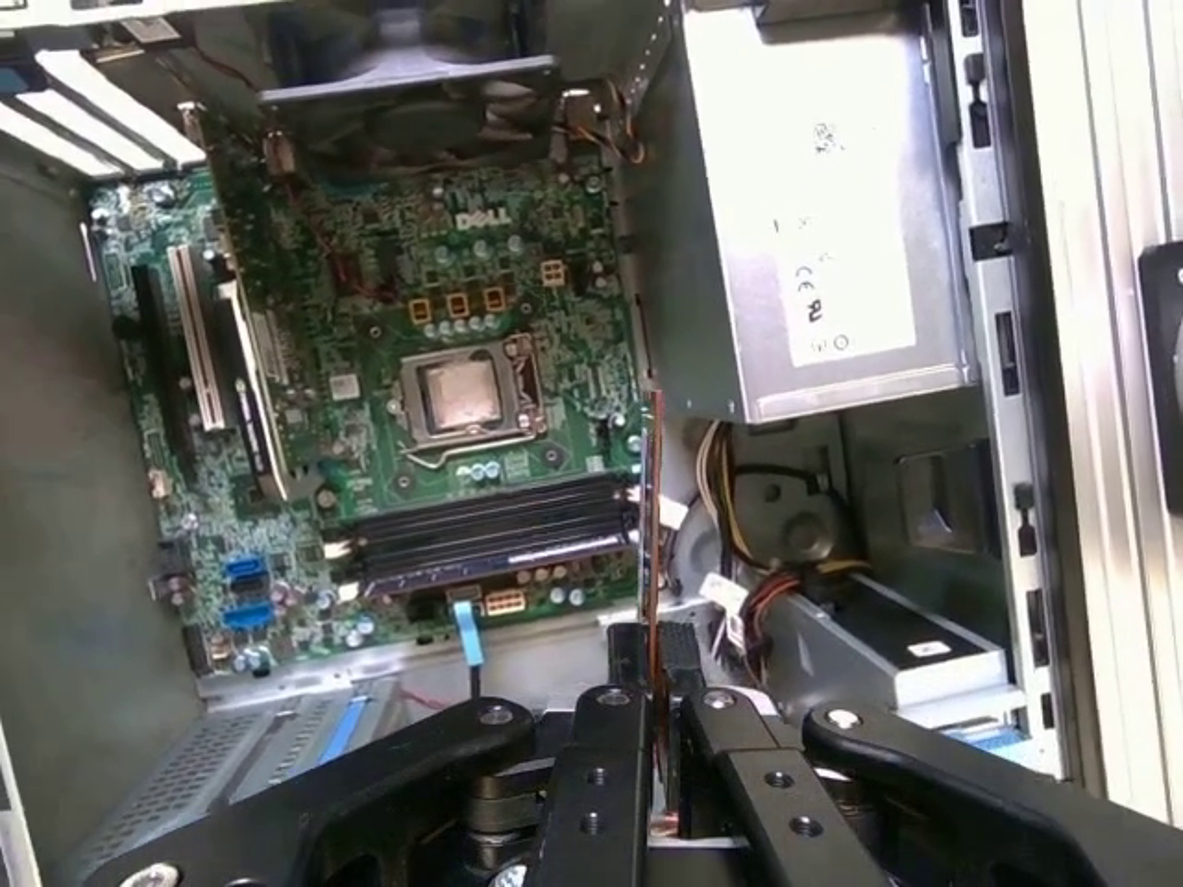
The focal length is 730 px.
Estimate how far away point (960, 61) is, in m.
0.23
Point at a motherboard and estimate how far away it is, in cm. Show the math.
Position in the image: (383, 370)
Opposite edges: (135, 415), (635, 333)
Size in pixels = sqrt((635 - 135)**2 + (415 - 333)**2) = 507 px
Real size ~ 25.0 cm
Distance from the camera = focal length * real size / size in pixels = 730 * 25.0 / 507 = 36.0 cm
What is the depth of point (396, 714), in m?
0.37
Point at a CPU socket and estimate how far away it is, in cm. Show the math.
Position in the image: (470, 396)
Opposite edges: (406, 401), (536, 384)
Size in pixels = sqrt((536 - 406)**2 + (401 - 384)**2) = 131 px
Real size ~ 6.5 cm
Distance from the camera = focal length * real size / size in pixels = 730 * 6.5 / 131 = 36.2 cm
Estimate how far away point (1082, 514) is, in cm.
23.5
